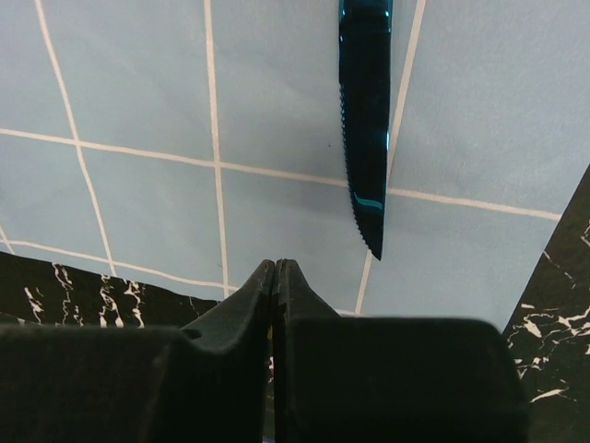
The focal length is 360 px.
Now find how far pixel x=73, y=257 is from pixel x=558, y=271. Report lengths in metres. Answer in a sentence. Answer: The vector from pixel x=558, y=271 to pixel x=73, y=257 has a length of 0.286m.
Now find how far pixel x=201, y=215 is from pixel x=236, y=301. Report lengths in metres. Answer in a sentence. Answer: The vector from pixel x=236, y=301 to pixel x=201, y=215 has a length of 0.112m.
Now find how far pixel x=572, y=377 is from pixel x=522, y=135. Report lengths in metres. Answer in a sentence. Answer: The vector from pixel x=522, y=135 to pixel x=572, y=377 has a length of 0.147m.
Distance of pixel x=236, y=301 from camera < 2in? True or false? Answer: false
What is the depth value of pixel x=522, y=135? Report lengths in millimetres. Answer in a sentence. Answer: Pixel x=522, y=135 sits 141mm from the camera.
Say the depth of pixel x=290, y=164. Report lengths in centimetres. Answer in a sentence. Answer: In this image, the depth of pixel x=290, y=164 is roughly 17.1cm.
